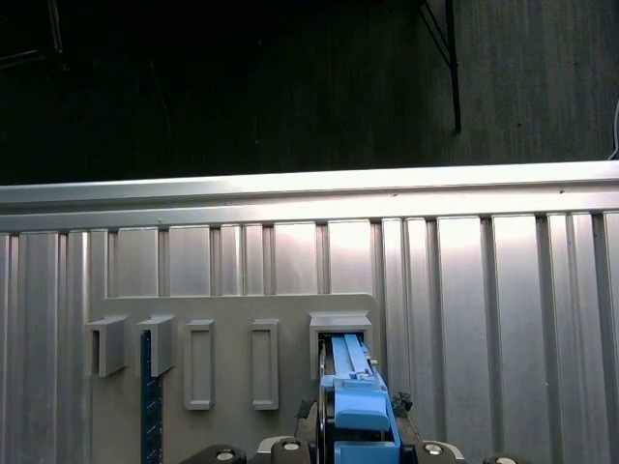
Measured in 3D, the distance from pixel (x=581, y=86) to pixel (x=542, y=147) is 8.4 inches.
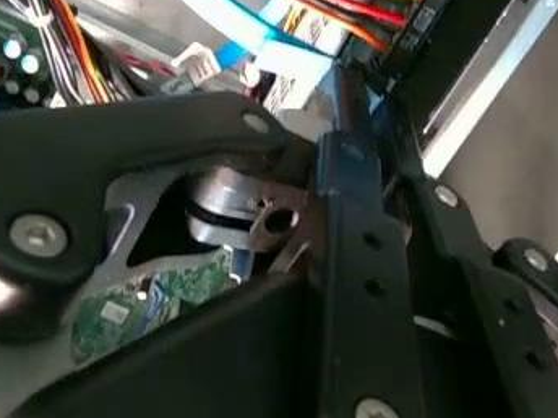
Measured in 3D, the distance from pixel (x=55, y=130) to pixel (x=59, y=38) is 6.4 inches.
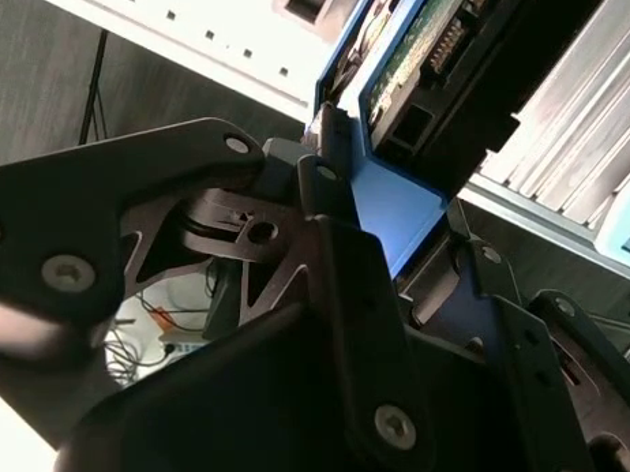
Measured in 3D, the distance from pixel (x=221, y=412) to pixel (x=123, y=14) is 21.2 inches.
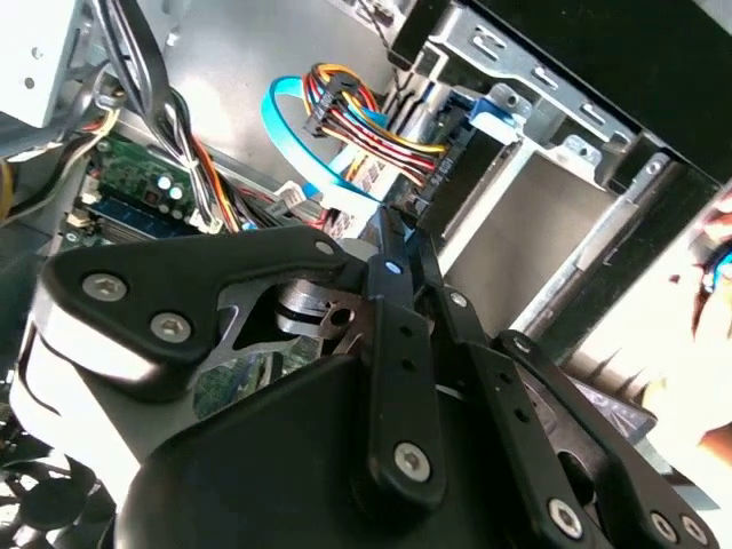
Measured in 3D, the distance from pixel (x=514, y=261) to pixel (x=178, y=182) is 8.8 inches.
